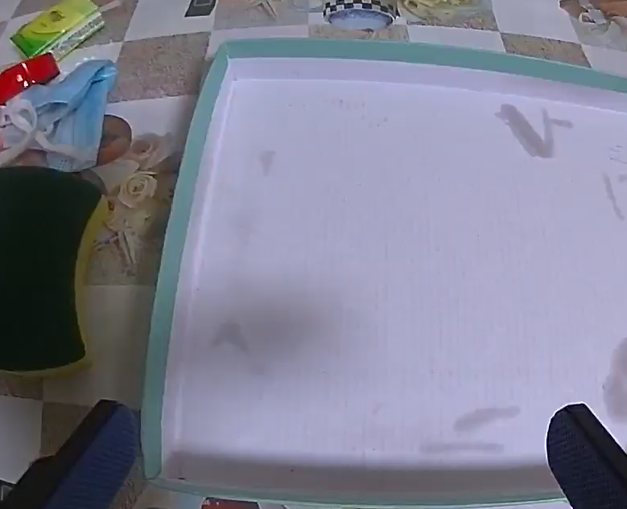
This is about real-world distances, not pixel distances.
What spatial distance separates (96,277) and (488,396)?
19.9 cm

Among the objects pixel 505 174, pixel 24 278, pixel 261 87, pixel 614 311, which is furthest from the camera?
pixel 261 87

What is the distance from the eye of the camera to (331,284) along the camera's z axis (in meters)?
0.229

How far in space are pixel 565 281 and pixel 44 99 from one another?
28.8 cm

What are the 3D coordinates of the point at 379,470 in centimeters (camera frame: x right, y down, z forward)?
(2.7, 9.1, 19.4)

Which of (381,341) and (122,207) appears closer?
(381,341)

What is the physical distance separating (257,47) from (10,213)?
159 millimetres

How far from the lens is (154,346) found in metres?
0.198

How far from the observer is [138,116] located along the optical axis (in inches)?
10.98

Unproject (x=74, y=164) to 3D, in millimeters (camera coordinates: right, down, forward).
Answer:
(-125, -47, 234)

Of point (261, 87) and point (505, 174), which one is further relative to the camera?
point (261, 87)

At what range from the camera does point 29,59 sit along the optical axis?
0.254m

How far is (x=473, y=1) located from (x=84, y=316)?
12.94 inches

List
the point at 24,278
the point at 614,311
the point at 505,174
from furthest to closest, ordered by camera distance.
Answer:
the point at 505,174 > the point at 614,311 > the point at 24,278

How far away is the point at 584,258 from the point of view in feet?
0.751

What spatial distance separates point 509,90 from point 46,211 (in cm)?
26.4

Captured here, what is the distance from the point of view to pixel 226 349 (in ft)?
0.714

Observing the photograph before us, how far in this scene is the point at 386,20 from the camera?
306mm

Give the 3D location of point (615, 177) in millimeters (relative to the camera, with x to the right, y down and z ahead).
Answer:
(176, -46, 249)

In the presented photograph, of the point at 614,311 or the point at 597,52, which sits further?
the point at 597,52

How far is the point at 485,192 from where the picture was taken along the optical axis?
0.246 meters

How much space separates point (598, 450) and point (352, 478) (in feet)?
0.442

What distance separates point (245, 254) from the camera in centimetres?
23.6
